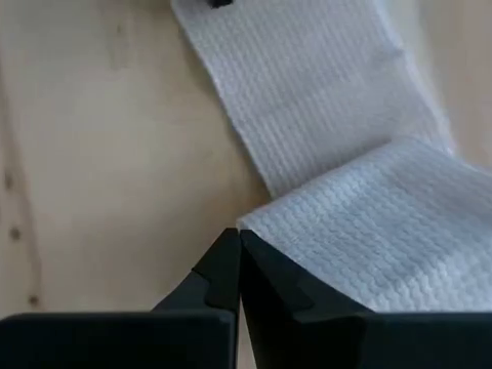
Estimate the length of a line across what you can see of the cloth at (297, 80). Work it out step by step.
Physical span ~ 7.5 cm
Edges: (230, 116), (391, 31)
Span in pixels = sqrt((391 - 230)**2 + (116 - 31)**2) = 182 px
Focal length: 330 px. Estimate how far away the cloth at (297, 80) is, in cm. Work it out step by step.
Depth = focal length * physical span / span in pixels = 330 * 7.5 / 182 = 13.6 cm
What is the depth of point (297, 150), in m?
0.130
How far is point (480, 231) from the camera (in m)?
0.111
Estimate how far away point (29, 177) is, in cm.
12.7
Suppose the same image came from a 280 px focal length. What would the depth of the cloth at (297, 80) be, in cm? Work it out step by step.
Depth = focal length * physical span / span in pixels = 280 * 7.5 / 182 = 11.5 cm
